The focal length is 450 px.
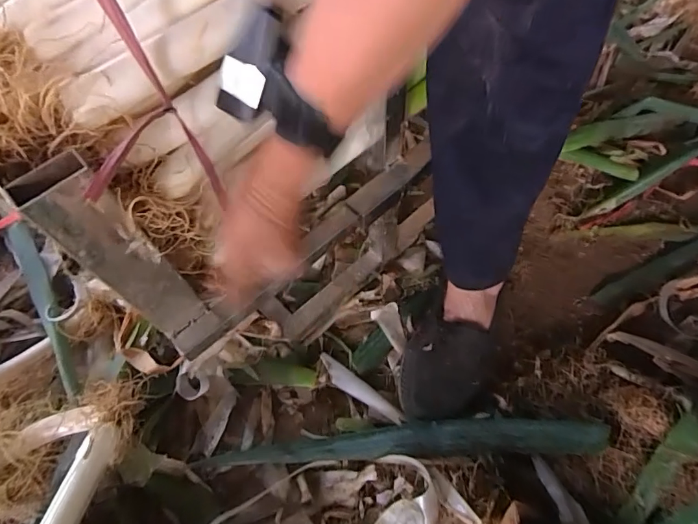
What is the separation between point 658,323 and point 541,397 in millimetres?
183

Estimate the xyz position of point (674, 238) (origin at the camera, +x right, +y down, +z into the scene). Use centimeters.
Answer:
(43.5, -3.1, 59.9)

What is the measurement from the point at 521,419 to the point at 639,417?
0.110 meters

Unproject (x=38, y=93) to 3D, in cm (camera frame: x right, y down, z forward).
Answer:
(-18.5, -10.1, 26.8)

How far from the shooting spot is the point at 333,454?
1.550ft

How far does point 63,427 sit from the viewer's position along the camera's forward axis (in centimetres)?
42.5

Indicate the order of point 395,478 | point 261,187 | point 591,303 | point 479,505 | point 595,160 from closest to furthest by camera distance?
point 261,187 < point 479,505 < point 395,478 < point 591,303 < point 595,160

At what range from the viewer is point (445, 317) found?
1.663ft

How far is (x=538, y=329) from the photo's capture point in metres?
0.556

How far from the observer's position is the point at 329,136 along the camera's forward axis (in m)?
0.263

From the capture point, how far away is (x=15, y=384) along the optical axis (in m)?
0.487

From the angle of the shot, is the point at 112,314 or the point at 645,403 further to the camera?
the point at 112,314

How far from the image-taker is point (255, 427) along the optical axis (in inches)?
20.48

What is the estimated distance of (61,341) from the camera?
52.2 cm

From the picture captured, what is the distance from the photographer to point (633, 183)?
24.47 inches

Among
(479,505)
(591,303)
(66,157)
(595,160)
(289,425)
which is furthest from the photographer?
(595,160)

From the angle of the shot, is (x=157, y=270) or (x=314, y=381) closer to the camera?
(x=157, y=270)

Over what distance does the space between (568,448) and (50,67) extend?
55.7 cm

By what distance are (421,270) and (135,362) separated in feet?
1.168

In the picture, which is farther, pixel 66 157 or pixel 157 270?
pixel 157 270

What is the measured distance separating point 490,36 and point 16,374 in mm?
585

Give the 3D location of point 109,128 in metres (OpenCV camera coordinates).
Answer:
(-0.152, -0.085, 0.285)

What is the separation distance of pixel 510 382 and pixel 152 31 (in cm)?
48.0
